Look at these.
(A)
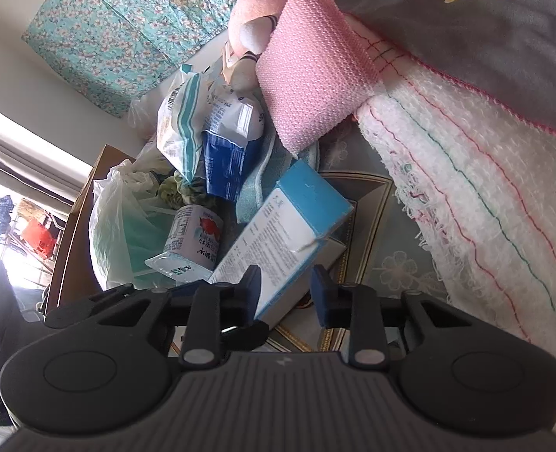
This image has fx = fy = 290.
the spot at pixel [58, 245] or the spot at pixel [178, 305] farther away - The spot at pixel [58, 245]
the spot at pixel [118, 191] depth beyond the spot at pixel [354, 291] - 0.221 m
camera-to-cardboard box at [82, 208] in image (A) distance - 0.396 m
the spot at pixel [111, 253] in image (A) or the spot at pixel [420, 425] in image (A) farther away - The spot at pixel [111, 253] in image (A)
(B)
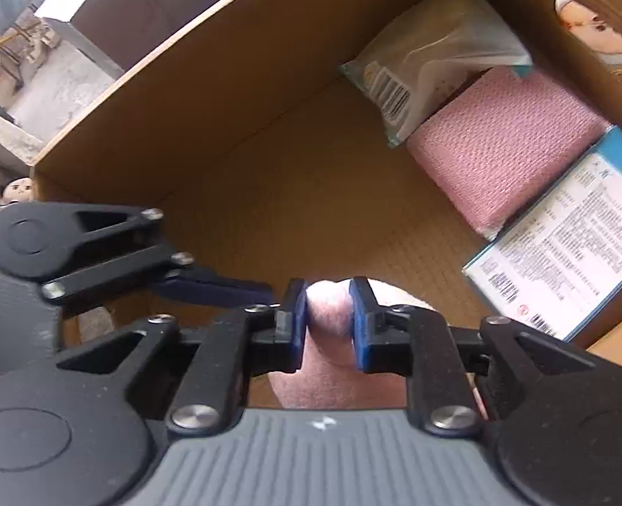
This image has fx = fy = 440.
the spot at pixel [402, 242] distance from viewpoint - 0.292 m
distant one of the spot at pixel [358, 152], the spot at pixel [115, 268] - The spot at pixel [358, 152]
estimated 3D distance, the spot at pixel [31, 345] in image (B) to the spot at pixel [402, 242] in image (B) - 0.230 m
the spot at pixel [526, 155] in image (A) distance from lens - 0.080 m
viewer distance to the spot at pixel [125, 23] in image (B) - 0.956 m
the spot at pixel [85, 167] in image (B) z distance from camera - 0.309 m
